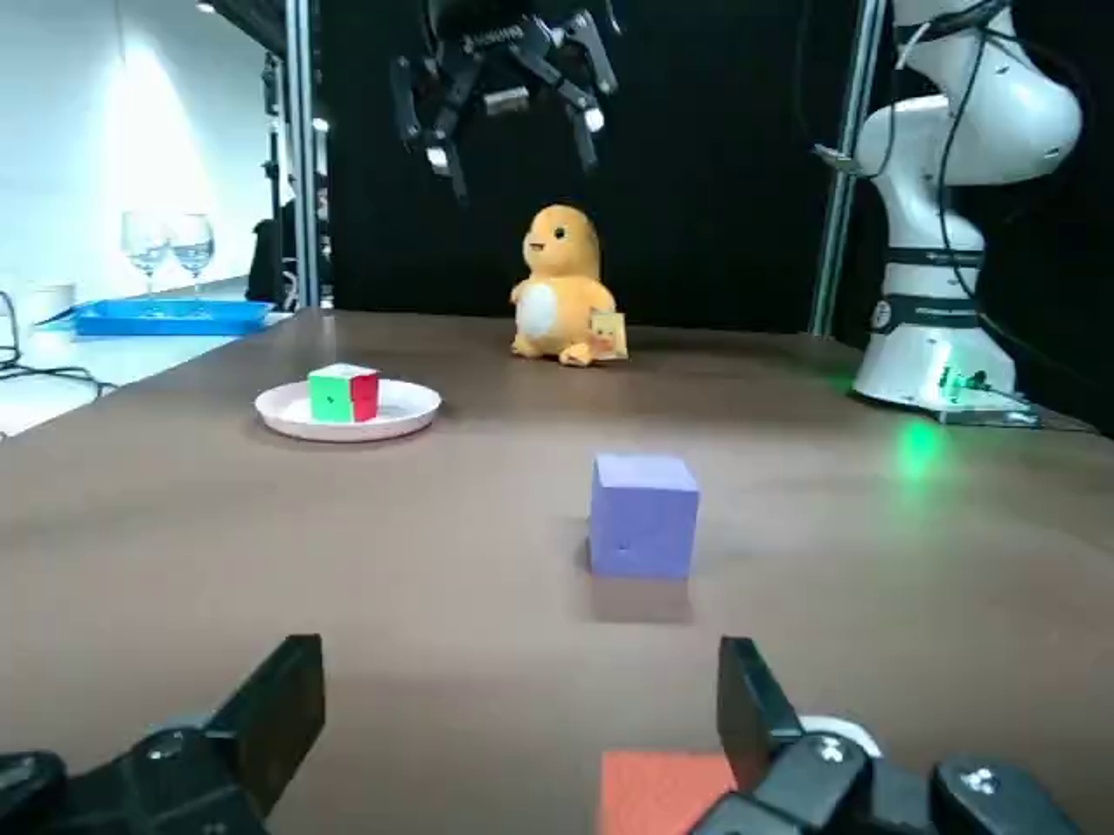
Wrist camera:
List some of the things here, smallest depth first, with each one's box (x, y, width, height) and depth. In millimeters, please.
- orange block: [599, 752, 137, 83], 181 mm
- purple cube: [590, 454, 110, 125], 407 mm
- red and green cube: [308, 364, 71, 59], 655 mm
- white plate: [254, 379, 188, 65], 726 mm
- yellow plush toy: [512, 205, 104, 162], 1019 mm
- blue plastic tray: [73, 299, 199, 37], 1136 mm
- wine glass: [122, 210, 49, 89], 1236 mm
- wine glass: [171, 214, 43, 85], 1278 mm

